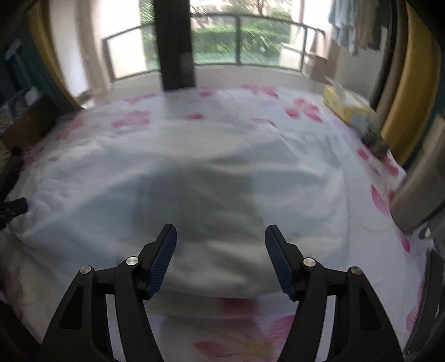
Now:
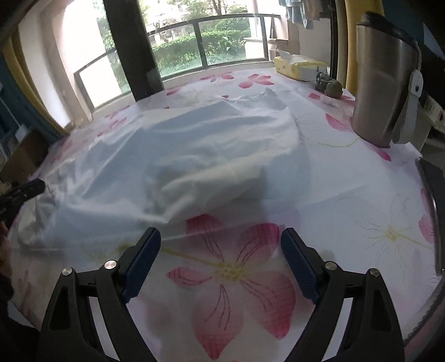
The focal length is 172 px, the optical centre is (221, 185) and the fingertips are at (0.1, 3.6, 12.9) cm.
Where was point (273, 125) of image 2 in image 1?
[327, 192]
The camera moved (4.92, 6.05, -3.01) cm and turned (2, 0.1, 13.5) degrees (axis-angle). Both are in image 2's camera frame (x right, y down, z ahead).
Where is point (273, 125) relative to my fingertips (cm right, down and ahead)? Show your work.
Same point in image 1: (327, 192)
Lens distortion: too large to triangulate
Depth ≈ 20.7 cm
Right of the camera ≈ 6.8 cm
Down from the camera ≈ -7.8 cm
From the fingertips = (right, down, depth) − fingertips = (6.8, -7.8, 20.7) − (0.1, 3.6, 12.9) = (6.7, -11.4, 7.8) cm
If I closed now, would that point be between the fingertips? no
